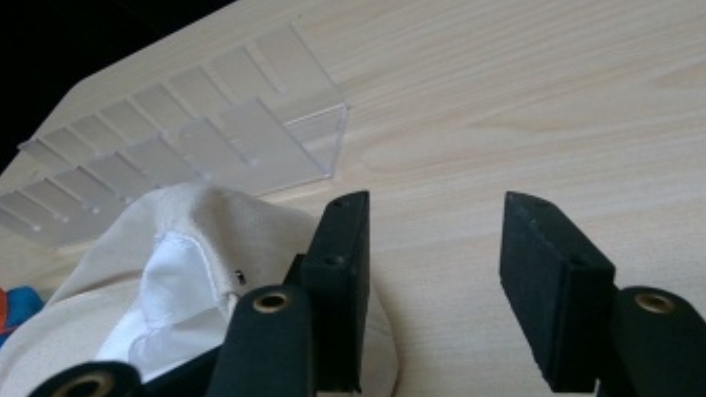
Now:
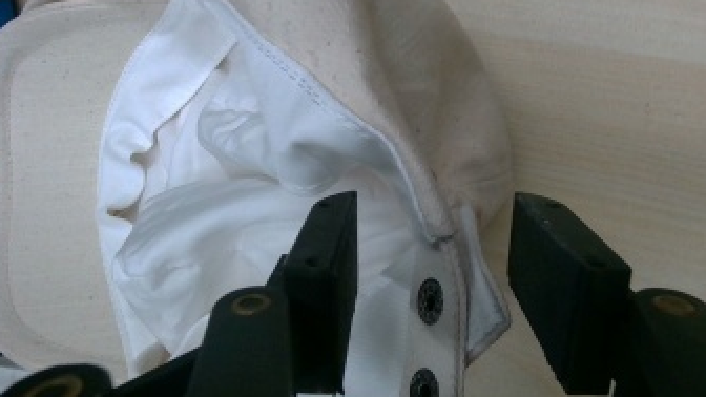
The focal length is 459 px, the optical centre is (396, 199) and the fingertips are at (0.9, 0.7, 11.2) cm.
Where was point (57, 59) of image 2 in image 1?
[50, 350]
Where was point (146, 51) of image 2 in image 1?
[121, 328]
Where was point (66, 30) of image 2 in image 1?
[64, 321]
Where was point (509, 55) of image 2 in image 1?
[391, 263]
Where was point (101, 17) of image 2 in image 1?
[93, 305]
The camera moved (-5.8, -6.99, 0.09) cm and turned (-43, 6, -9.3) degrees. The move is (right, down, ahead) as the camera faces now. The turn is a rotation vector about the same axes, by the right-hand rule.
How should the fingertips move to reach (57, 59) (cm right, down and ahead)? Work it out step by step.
Same point in image 1: (50, 350)
Lens distortion: small
Without the rotation = (50, 350) rotated by (43, -6, 9.3) degrees = (-66, -94)
Shift in y = -94 − 59 = -153 px
Pixels from centre = -94 − 199 = -293 px
Depth = (focal length × move down − pixels from centre × move ahead) ÷ shift = (459 × (-6.99) − (-293) × 0.09) ÷ (-153) = (-3208.41 − (-26.37)) ÷ (-153) = -3182.04 ÷ (-153) = 20.8 cm
Right of the camera = (x − centre x) × depth ÷ focal length = (57 − 396) × 20.8 ÷ 459 = -15.4 cm
Down from the camera = (y − centre y) × depth ÷ focal length = (59 − 199) × 20.8 ÷ 459 = -6.3 cm
Offset = (right, down, depth) − fingertips = (-15.4, -6.3, 20.8) − (0.9, 0.7, 11.2) = (-16.3, -7.0, 9.6) cm
Between the fingers? no
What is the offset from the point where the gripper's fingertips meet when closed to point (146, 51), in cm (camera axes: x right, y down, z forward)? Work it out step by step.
Same point in image 1: (121, 328)
Lens distortion: small
Without the rotation = (121, 328) rotated by (43, -6, 9.3) degrees = (19, -107)
Shift in y = -107 − 51 = -158 px
Pixels from centre = -107 − 199 = -306 px
Depth = (focal length × move down − pixels from centre × move ahead) ÷ shift = (459 × (-6.99) − (-306) × 0.09) ÷ (-158) = (-3208.41 − (-27.54)) ÷ (-158) = -3180.87 ÷ (-158) = 20.1 cm
Right of the camera ≈ -11.1 cm
Down from the camera ≈ -6.5 cm
Offset = (right, down, depth) − fingertips = (-11.1, -6.5, 20.1) − (0.9, 0.7, 11.2) = (-12.0, -7.2, 8.9) cm
Between the fingers? no
